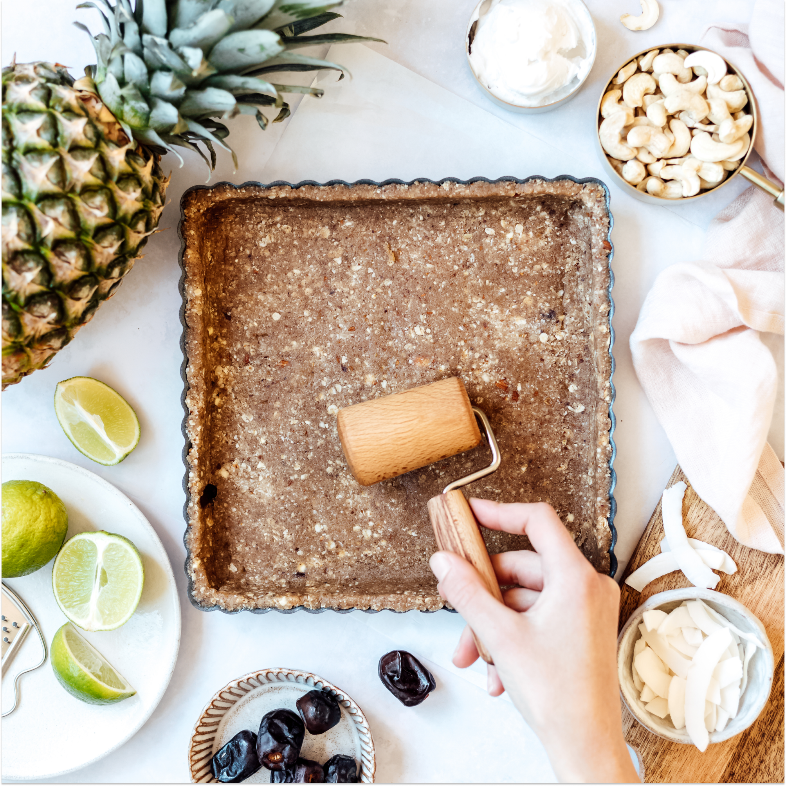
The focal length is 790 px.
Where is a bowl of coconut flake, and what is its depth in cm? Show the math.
Position in the image: (694, 666)
Opposite edges: (639, 608), (750, 724)
Size in the image = √((750 − 639)² + (724 − 608)²) = 161 px
Real size ≈ 8.5 cm
Depth = focal length × real size ÷ size in the image = 790 × 8.5 ÷ 161 = 41.7 cm
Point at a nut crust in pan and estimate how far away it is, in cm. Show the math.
Position in the image: (375, 337)
Opposite edges: (187, 520), (608, 215)
Size in the image = √((608 − 187)² + (520 − 215)²) = 520 px
Real size ≈ 28.7 cm
Depth = focal length × real size ÷ size in the image = 790 × 28.7 ÷ 520 = 43.6 cm
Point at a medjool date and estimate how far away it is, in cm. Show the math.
Position in the image: (279, 739)
Opposite edges: (272, 769), (287, 710)
Size in the image = √((287 − 272)² + (769 − 710)²) = 61 px
Real size ≈ 3.3 cm
Depth = focal length × real size ÷ size in the image = 790 × 3.3 ÷ 61 = 42.7 cm
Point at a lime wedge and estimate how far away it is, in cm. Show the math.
Position in the image: (98, 580)
Opposite edges: (97, 532), (98, 630)
Size in the image = √((98 − 97)² + (630 − 532)²) = 98 px
Real size ≈ 5.3 cm
Depth = focal length × real size ÷ size in the image = 790 × 5.3 ÷ 98 = 42.7 cm
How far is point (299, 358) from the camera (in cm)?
43.8
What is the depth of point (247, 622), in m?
0.455
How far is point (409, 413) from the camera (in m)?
0.403
